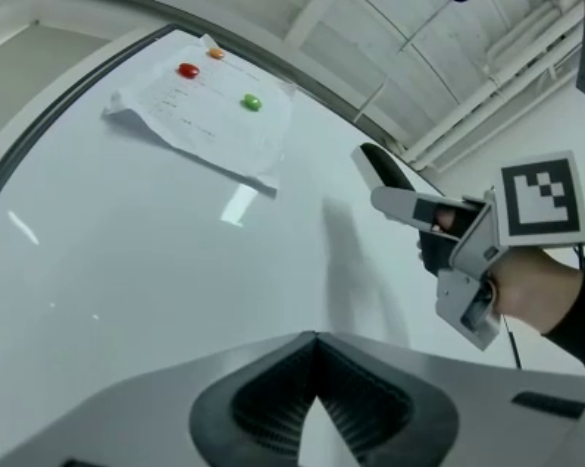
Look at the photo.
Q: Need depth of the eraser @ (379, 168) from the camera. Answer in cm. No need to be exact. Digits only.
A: 25
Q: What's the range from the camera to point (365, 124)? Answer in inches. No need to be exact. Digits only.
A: 64
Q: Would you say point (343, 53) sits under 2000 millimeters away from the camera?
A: yep
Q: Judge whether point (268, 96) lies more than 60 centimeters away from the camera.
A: nope
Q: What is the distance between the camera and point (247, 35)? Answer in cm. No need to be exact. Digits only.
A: 102
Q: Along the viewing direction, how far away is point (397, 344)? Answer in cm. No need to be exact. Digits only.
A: 23
